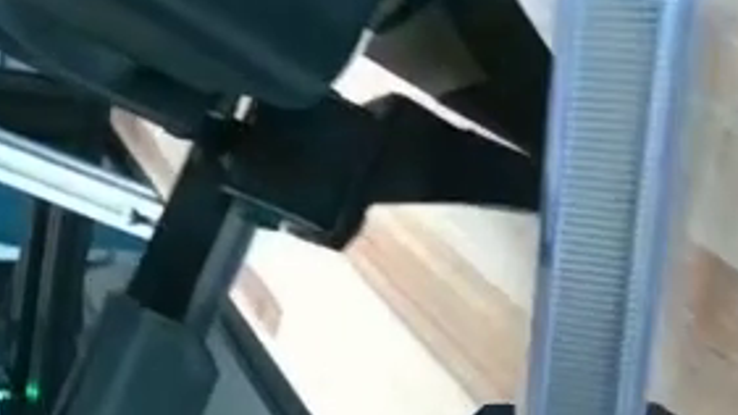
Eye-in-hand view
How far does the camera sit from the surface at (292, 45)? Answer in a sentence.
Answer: The estimated depth of the surface at (292, 45) from the camera is 11.2 cm.
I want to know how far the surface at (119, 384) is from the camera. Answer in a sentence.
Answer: The image puts the surface at (119, 384) at a depth of 14.2 cm.
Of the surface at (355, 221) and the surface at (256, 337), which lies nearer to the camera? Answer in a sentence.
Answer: Looking at the surface at (355, 221) and the surface at (256, 337), what sits nearer the lens is the surface at (355, 221).
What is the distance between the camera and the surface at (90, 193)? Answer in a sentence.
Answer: The camera sees the surface at (90, 193) at a depth of 46.1 cm.
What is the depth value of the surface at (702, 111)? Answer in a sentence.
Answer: The surface at (702, 111) lies at roughly 18.2 cm from the camera.
